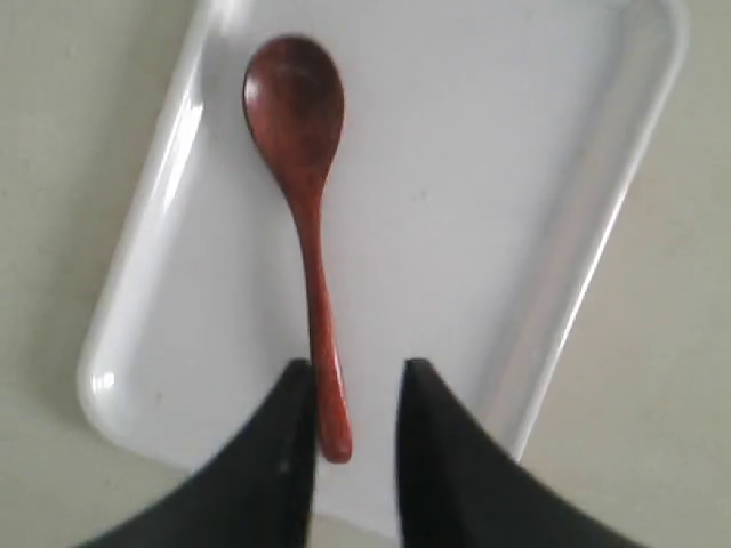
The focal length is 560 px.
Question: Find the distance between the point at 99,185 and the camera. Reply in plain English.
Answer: It's about 24.5 centimeters away.

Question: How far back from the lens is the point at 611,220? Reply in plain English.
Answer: I'd say 25.3 centimeters.

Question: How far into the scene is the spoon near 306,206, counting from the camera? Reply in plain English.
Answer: Looks like 24.0 centimeters.

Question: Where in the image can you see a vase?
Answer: I'd need a view that shows the vase, and this one doesn't.

